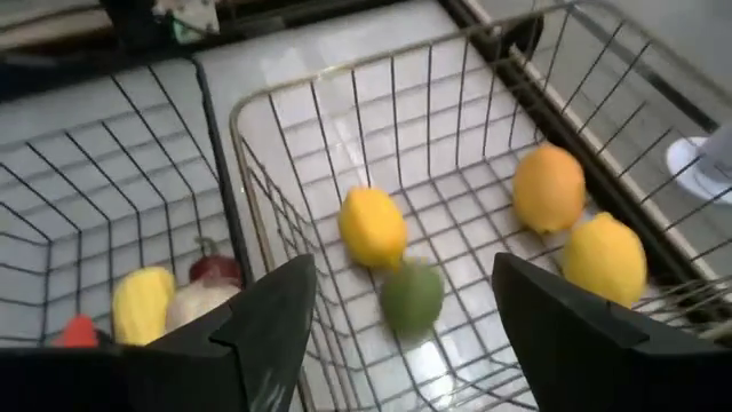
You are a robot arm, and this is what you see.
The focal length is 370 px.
Query: If a strip of tape covers one side edge of the picture far enough to hide the yellow lemon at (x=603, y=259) but not the round green fruit at (x=413, y=291), which edge is it on: right or left?
Result: right
Query: If the arm jogs its gripper a bit to the left in the camera image, does that move it toward or away from the yellow lemon?
Result: away from
